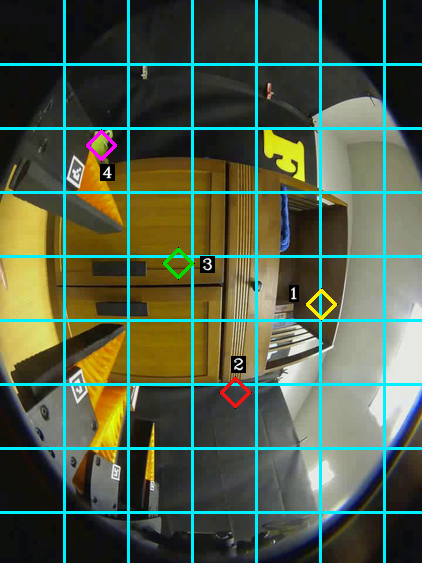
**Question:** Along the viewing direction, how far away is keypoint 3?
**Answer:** 40.8cm

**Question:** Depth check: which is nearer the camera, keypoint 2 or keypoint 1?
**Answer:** keypoint 1

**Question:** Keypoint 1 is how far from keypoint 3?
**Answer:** 76.9cm

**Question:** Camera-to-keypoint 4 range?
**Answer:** 38.8cm

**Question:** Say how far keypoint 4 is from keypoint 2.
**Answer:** 168.4cm

